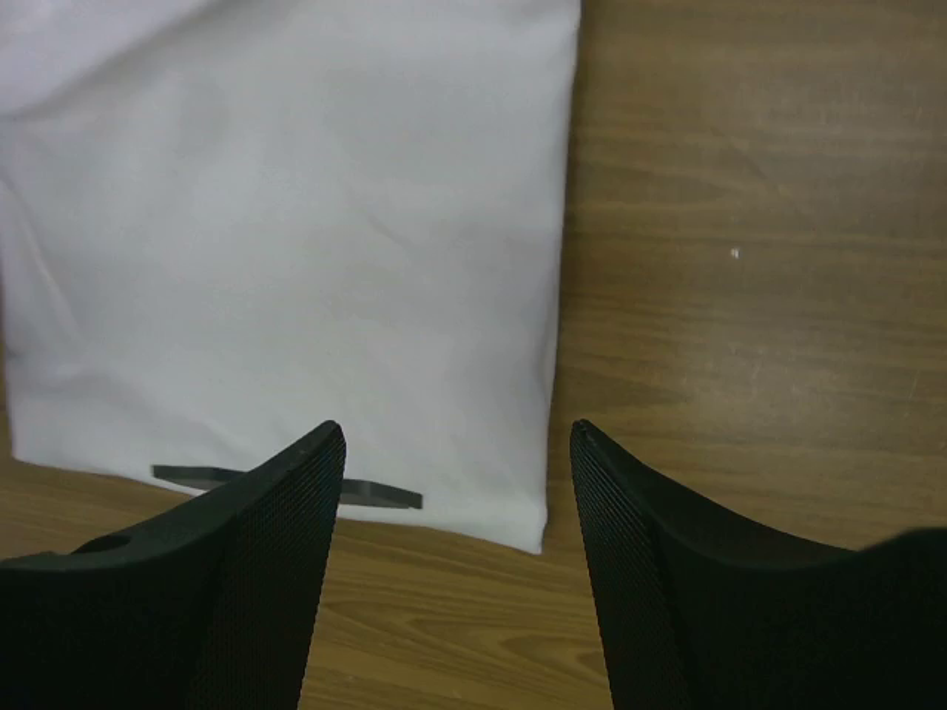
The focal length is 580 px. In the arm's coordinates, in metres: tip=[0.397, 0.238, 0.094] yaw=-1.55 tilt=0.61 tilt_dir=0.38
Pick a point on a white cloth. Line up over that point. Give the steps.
White cloth: pixel (281, 210)
Spot straight below the gripper: (508, 352)
Gap right in the picture ~ -0.088 m
Gap up in the picture ~ 0.052 m
Picture right, in the arm's axes = (cos(yaw), sin(yaw)) = (cos(-1.55), sin(-1.55)) = (0.021, -1.000)
Picture up, in the arm's axes = (-sin(yaw), cos(yaw)) = (1.000, 0.021)
Move = gap right * picture right + gap up * picture up = -0.088 * (0.021, -1.000) + 0.052 * (1.000, 0.021) = (0.050, 0.089) m
Goal = tip + move = (0.397, 0.238) + (0.050, 0.089) = (0.447, 0.327) m
Length of the move = sqrt(0.050**2 + 0.089**2) = 0.102 m
Lined up before the move (within 0.02 m)? 0.102 >= 0.02, so no
